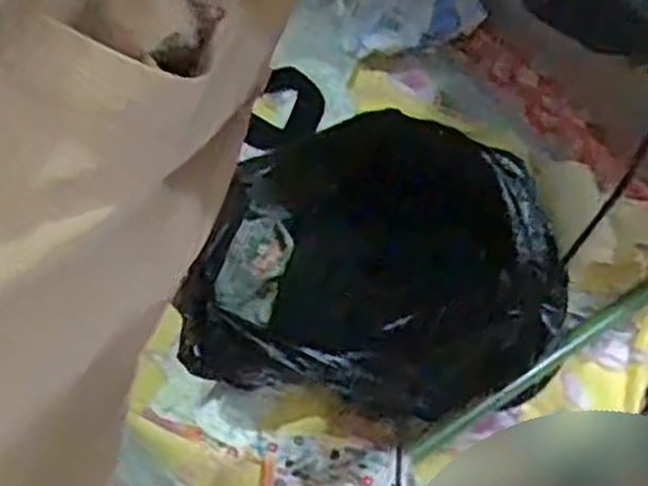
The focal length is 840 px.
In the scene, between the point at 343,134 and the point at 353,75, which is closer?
the point at 343,134

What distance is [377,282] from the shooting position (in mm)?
855

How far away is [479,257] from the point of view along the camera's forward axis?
80.1 cm

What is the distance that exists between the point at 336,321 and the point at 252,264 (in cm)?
11.8

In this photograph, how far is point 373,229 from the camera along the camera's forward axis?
2.728ft

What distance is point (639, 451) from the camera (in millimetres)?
245

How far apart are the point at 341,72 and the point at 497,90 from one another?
9.39 inches

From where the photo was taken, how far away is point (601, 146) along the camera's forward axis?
3.852 feet

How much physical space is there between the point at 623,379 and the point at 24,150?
0.809 metres

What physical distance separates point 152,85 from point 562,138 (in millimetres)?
968

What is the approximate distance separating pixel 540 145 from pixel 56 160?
0.986 metres

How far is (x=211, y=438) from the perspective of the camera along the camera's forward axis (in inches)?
33.51

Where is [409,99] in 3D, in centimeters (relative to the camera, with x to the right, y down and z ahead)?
(13.0, -21.8, 126.8)

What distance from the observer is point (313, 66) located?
1286 mm

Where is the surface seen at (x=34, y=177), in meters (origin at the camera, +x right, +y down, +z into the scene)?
(-0.114, -0.026, 0.329)

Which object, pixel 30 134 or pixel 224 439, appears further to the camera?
pixel 224 439

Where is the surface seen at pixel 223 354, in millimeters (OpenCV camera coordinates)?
(-96, 106, 792)

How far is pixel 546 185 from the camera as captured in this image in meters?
1.162

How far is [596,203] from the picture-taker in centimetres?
115.7

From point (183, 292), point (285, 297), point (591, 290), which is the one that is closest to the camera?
point (183, 292)

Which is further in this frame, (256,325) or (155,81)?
(256,325)

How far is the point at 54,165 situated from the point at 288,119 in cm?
84.7

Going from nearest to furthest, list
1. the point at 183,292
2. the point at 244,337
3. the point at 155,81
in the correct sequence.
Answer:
the point at 155,81 → the point at 183,292 → the point at 244,337
